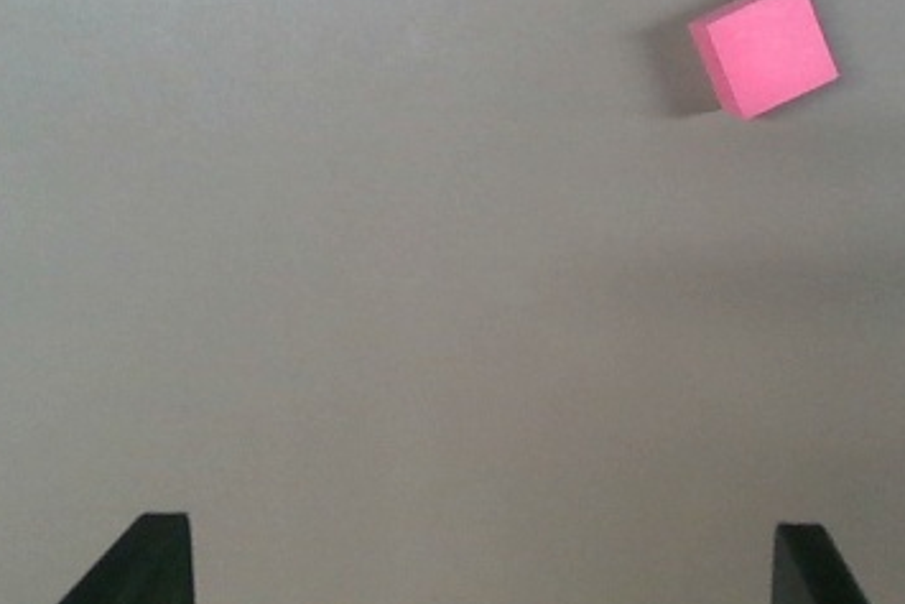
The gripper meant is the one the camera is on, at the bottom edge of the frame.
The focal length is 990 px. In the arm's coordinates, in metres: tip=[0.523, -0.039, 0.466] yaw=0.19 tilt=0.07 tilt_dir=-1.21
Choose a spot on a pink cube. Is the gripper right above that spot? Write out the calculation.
Pink cube: pixel (763, 49)
Spot straight below the gripper: (520, 184)
Offset right in the picture ≈ 0.141 m
Offset up in the picture ≈ 0.083 m
Picture right, in the arm's axes = (cos(yaw), sin(yaw)) = (cos(0.19), sin(0.19)) = (0.982, 0.189)
Picture up, in the arm's axes = (-sin(yaw), cos(yaw)) = (-0.189, 0.982)
Move = offset right × picture right + offset up × picture up = 0.141 × (0.982, 0.189) + 0.083 × (-0.189, 0.982) = (0.123, 0.108) m
Target = tip + move = (0.523, -0.039) + (0.123, 0.108) = (0.646, 0.069) m
Distance to move = √(0.123² + 0.108²) = 0.164 m
Lined up (within 0.02 m)? 0.164 ≥ 0.02, so no
